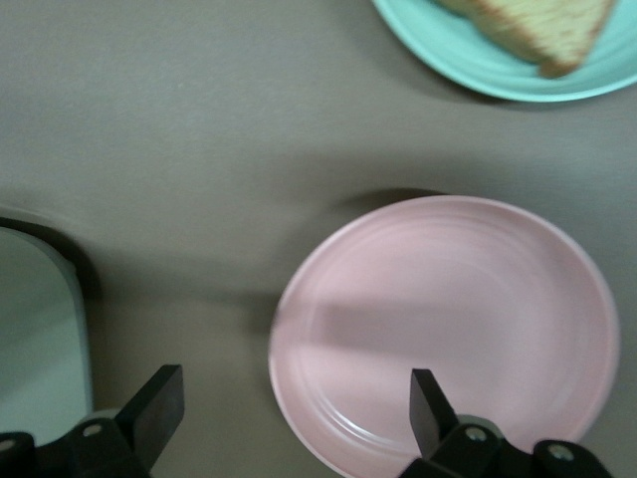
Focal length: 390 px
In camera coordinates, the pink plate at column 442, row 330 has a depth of 243 millimetres.
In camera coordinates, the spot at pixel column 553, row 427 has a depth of 255 millimetres.
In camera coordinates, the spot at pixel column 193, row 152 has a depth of 222 millimetres.
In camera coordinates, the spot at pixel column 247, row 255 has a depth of 236 millimetres.
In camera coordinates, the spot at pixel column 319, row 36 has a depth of 204 millimetres.
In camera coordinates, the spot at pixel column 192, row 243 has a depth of 235 millimetres.
